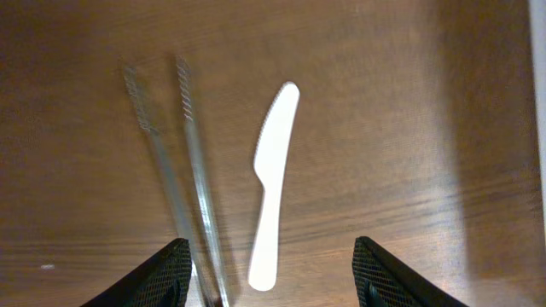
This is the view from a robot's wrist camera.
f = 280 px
Along the approach direction, how far must the gripper still advance to reach the white plastic knife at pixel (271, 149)?
Around 12.6 centimetres
